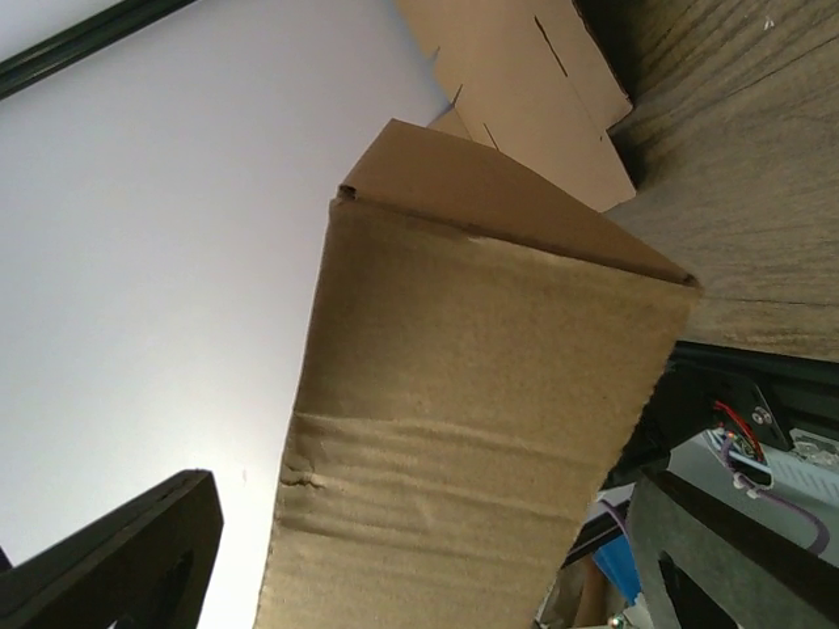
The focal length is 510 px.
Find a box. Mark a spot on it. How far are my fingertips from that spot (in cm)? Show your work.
Where the fingertips would meet: at (425, 499), depth ≈ 9.5 cm
Box: at (493, 328), depth ≈ 7.2 cm
Forward = object depth - fingertip depth = 7.2 - 9.5 = -2.3 cm
Right of the fingertips ≈ 0.9 cm
Down from the fingertips ≈ -3.2 cm
Distance = sqrt(forward^2 + right^2 + down^2) = sqrt((-2.3)^2 + 0.9^2 + (-3.2)^2) = 4.0 cm
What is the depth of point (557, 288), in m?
0.070
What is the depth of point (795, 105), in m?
0.259
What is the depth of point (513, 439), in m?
0.080
